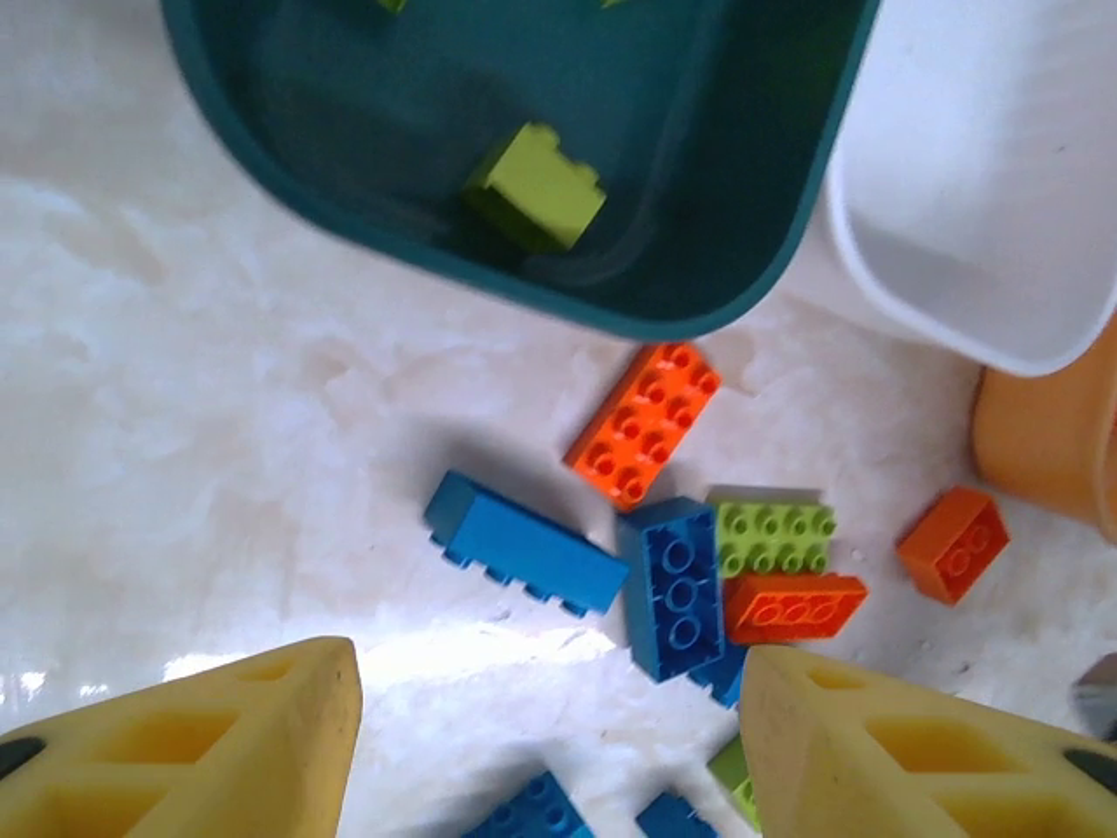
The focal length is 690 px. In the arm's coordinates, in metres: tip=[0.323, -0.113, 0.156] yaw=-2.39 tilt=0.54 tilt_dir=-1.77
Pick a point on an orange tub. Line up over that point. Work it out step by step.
Orange tub: at (1048, 439)
Where the gripper would land: (356, 469)
Gap right in the picture ≈ 0.287 m
Gap up in the picture ≈ -0.002 m
Picture right, in the arm's axes = (cos(yaw), sin(yaw)) = (cos(-2.39), sin(-2.39)) = (-0.731, -0.683)
Picture up, in the arm's axes = (-sin(yaw), cos(yaw)) = (0.683, -0.731)
Move = gap right × picture right + gap up × picture up = 0.287 × (-0.731, -0.683) + (-0.002) × (0.683, -0.731) = (-0.211, -0.195) m
Target = tip + move = (0.323, -0.113) + (-0.211, -0.195) = (0.112, -0.308) m
Distance to move = √((-0.211)² + (-0.195)²) = 0.287 m
Lined up already (within 0.02 m)? 0.287 ≥ 0.02, so no
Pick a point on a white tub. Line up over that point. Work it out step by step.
White tub: at (978, 227)
Where the gripper would land: (356, 469)
Gap right in the picture ≈ 0.275 m
Gap up in the picture ≈ 0.091 m
Picture right, in the arm's axes = (cos(yaw), sin(yaw)) = (cos(-2.39), sin(-2.39)) = (-0.731, -0.683)
Picture up, in the arm's axes = (-sin(yaw), cos(yaw)) = (0.683, -0.731)
Move = gap right × picture right + gap up × picture up = 0.275 × (-0.731, -0.683) + 0.091 × (0.683, -0.731) = (-0.139, -0.254) m
Target = tip + move = (0.323, -0.113) + (-0.139, -0.254) = (0.184, -0.367) m
Distance to move = √((-0.139)² + (-0.254)²) = 0.290 m
Lined up already (within 0.02 m)? 0.290 ≥ 0.02, so no
